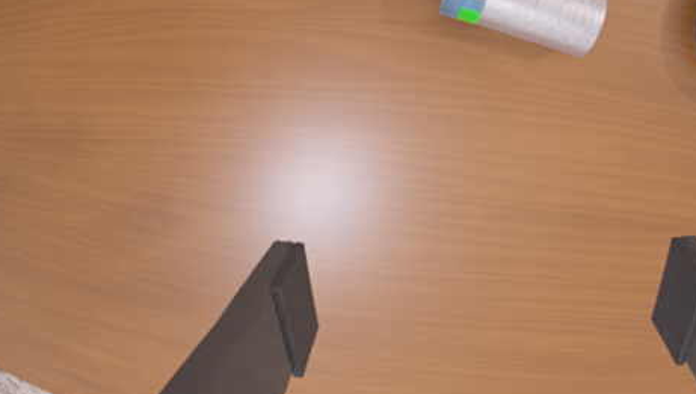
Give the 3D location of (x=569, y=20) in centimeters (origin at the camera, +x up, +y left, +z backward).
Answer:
(5.4, -6.6, -12.6)

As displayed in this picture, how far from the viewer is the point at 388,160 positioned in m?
0.186

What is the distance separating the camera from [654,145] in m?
0.160

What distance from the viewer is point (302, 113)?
18.4 cm

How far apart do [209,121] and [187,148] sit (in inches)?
0.69

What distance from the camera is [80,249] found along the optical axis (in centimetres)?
24.5

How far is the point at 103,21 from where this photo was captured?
0.602 feet

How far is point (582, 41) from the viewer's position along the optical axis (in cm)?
12.9

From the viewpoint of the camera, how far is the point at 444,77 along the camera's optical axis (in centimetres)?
16.7

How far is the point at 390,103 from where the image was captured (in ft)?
0.576

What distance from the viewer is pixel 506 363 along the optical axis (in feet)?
0.730

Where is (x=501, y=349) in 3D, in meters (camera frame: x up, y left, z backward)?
(-0.077, -0.074, -0.219)

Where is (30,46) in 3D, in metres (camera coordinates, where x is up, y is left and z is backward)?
(0.072, 0.163, -0.196)
